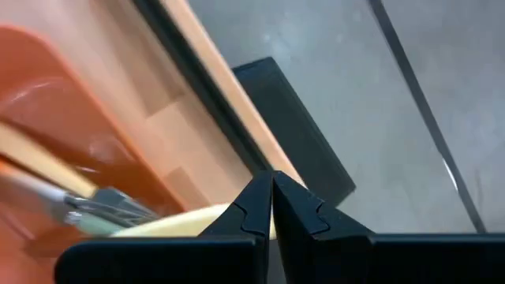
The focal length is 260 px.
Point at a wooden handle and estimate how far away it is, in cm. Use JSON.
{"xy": [20, 149], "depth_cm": 18.3}
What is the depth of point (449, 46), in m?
1.52
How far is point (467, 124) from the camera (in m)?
1.61
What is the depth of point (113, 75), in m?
0.23
